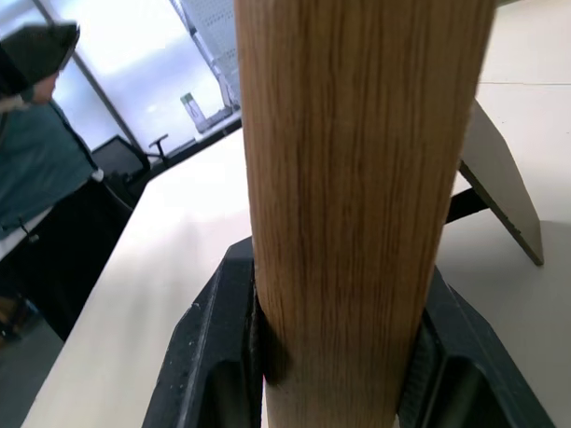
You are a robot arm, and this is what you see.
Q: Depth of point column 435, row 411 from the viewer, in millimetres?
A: 61
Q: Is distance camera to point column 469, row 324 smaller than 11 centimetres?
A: Yes.
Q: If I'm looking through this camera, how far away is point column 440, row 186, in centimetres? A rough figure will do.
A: 5
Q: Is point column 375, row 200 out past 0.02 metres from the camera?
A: Yes.
